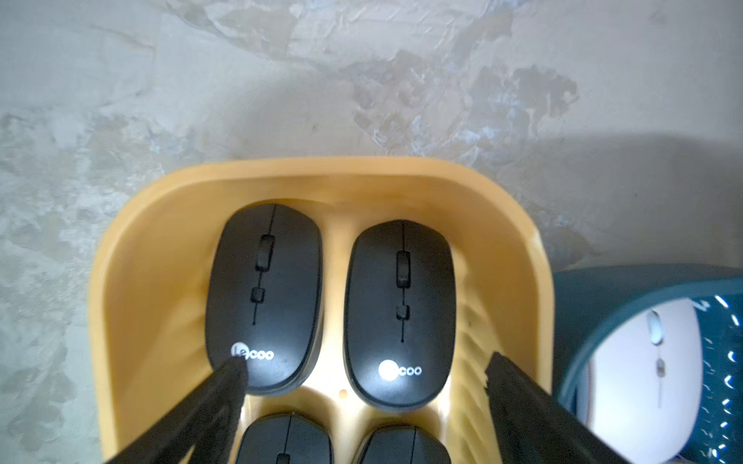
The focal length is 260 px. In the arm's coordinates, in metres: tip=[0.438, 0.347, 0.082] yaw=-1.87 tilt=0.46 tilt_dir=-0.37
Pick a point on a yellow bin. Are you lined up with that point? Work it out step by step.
Yellow bin: pixel (174, 269)
Spot straight below the gripper: (366, 342)
Gap right in the picture ≈ -0.093 m
Gap up in the picture ≈ 0.032 m
Picture right, in the arm's axes = (cos(yaw), sin(yaw)) = (cos(-1.87), sin(-1.87)) = (-0.295, -0.956)
Picture up, in the arm's axes = (-sin(yaw), cos(yaw)) = (0.956, -0.295)
Move = gap right × picture right + gap up × picture up = -0.093 × (-0.295, -0.956) + 0.032 × (0.956, -0.295) = (0.058, 0.079) m
Goal = tip + move = (0.438, 0.347) + (0.058, 0.079) = (0.496, 0.426) m
Distance to move = √(0.058² + 0.079²) = 0.098 m
Lined up (within 0.02 m)? 0.098 ≥ 0.02, so no
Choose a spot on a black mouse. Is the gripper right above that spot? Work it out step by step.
Black mouse: pixel (401, 298)
Spot straight below the gripper: (366, 342)
Gap right in the picture ≈ 0.017 m
Gap up in the picture ≈ 0.020 m
Picture right, in the arm's axes = (cos(yaw), sin(yaw)) = (cos(-1.87), sin(-1.87)) = (-0.295, -0.956)
Picture up, in the arm's axes = (-sin(yaw), cos(yaw)) = (0.956, -0.295)
Move = gap right × picture right + gap up × picture up = 0.017 × (-0.295, -0.956) + 0.020 × (0.956, -0.295) = (0.014, -0.022) m
Goal = tip + move = (0.438, 0.347) + (0.014, -0.022) = (0.452, 0.325) m
Distance to move = √(0.014² + (-0.022)²) = 0.026 m
Lined up (within 0.02 m)? 0.026 ≥ 0.02, so no
